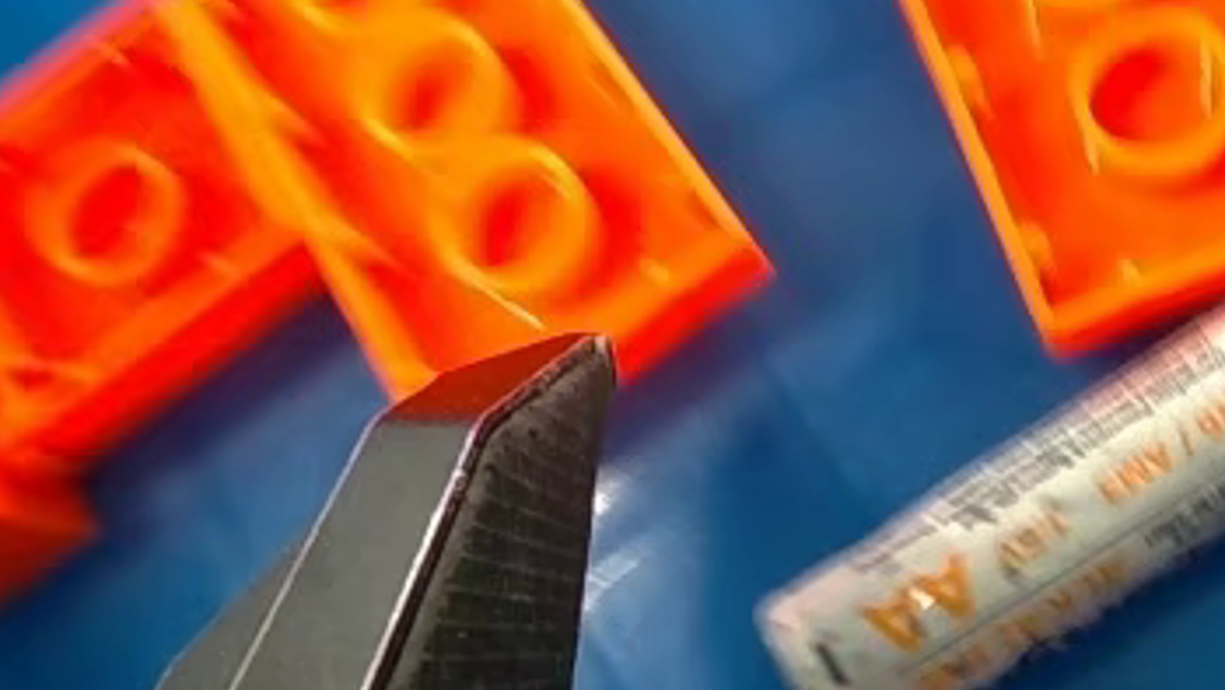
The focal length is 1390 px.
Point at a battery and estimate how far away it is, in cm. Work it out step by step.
Position in the image: (1072, 520)
Opposite edges: (1022, 435), (1126, 597)
Size in pixels = sqrt((1126 - 1022)^2 + (597 - 435)^2) = 193 px
Actual size ≈ 1.5 cm
Distance from the camera = focal length * actual size / size in pixels = 1390 * 1.5 / 193 = 10.8 cm
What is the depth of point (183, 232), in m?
0.129
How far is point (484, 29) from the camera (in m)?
0.130
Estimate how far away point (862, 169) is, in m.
0.125
